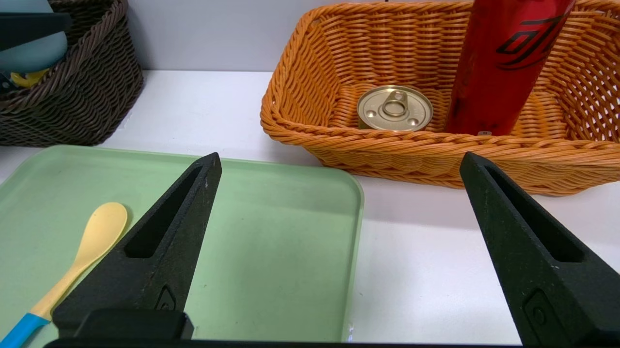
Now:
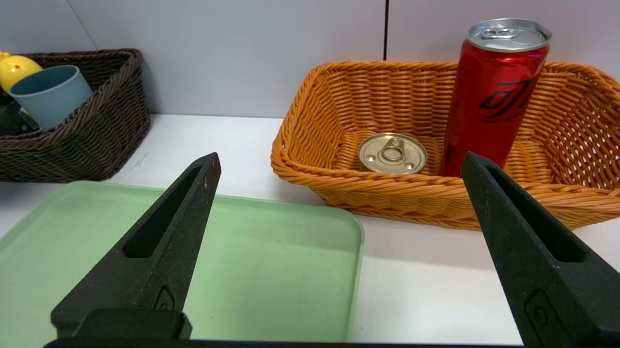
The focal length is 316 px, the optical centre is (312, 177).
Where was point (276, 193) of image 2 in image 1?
[269, 153]
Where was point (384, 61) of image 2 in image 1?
[386, 2]
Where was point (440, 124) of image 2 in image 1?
[447, 75]
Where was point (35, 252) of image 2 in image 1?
[17, 221]
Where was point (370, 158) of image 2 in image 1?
[370, 114]
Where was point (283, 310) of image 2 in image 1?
[279, 277]
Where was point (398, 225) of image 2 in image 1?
[400, 186]
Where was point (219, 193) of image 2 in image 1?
hidden
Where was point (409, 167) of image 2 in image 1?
[412, 123]
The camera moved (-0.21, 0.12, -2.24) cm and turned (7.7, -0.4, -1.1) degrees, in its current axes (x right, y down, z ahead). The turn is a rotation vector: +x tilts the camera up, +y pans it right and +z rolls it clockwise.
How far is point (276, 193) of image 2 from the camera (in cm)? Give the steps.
Match in image 1: (269, 153)
Lens distortion: small
Corrected for the turn = (269, 153) rotated by (-7.7, 0.4, 1.1) degrees = (271, 195)
Shift in x = 271 − 276 = -5 px, too small to triangulate
Depth ≈ 35.2 cm
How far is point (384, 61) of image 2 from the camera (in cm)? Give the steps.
Match in image 1: (386, 2)
Lens distortion: small
Corrected for the turn = (386, 2) rotated by (-7.7, 0.4, 1.1) degrees = (387, 55)
Shift in y = 55 − 61 = -6 px, too small to triangulate
Depth ≈ 35.9 cm
